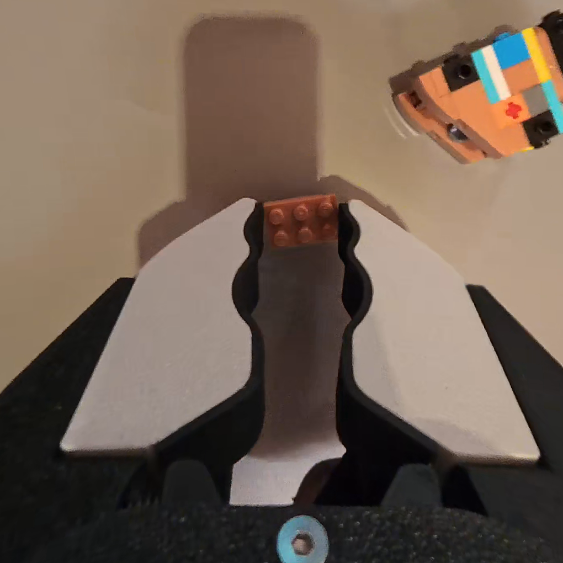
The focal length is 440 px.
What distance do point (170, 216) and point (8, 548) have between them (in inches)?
4.76

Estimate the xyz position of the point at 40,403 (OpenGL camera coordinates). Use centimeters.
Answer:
(-3.7, -1.8, -7.3)

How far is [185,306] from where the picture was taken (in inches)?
3.53

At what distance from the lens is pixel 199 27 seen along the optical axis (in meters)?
0.151

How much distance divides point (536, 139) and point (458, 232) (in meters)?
0.046

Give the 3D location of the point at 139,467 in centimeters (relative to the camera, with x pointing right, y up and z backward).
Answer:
(-1.9, -2.5, -6.6)

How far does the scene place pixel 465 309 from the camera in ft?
0.288

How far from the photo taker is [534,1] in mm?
146

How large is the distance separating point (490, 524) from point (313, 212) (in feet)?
0.334

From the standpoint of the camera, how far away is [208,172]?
16.1cm

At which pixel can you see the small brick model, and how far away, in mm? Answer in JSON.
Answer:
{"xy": [501, 94], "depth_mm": 122}

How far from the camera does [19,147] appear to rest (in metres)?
0.160

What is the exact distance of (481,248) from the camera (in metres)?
0.165

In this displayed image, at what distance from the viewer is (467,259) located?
16.6 cm
